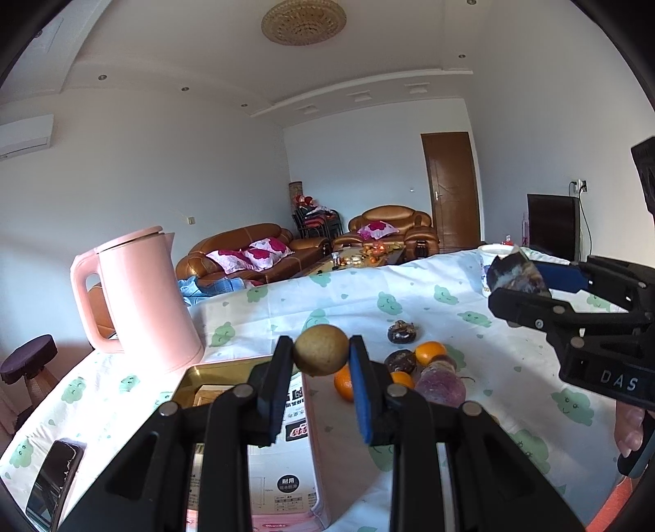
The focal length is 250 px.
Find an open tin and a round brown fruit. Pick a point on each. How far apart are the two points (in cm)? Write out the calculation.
Open tin: pixel (213, 370), depth ≈ 28.3 cm
Round brown fruit: pixel (321, 350), depth ≈ 10.7 cm
Gap in the image plane ≈ 16.1 cm
Depth gap = 28.3 - 10.7 = 17.6 cm
Straight-line distance = sqrt(gap in the image plane^2 + depth gap^2) = sqrt(16.1^2 + 17.6^2) = 23.9 cm
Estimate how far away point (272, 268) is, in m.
2.714
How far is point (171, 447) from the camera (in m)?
0.049
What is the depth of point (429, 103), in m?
3.317
